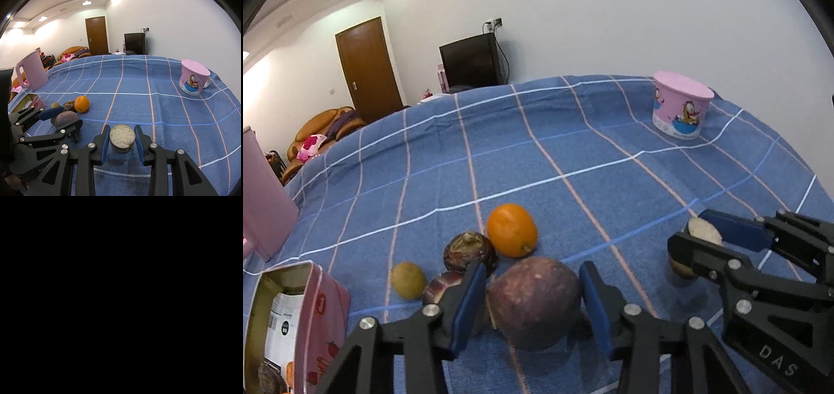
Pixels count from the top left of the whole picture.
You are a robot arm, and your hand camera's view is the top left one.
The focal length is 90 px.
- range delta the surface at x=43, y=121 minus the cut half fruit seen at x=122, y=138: 0.076 meters
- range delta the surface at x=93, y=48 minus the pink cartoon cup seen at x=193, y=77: 3.401 meters
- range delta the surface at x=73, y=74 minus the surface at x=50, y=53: -2.391 meters
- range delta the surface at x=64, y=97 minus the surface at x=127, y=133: 0.143 meters
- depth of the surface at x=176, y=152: 0.063 meters
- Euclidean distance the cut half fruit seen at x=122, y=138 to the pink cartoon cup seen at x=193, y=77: 0.240 meters
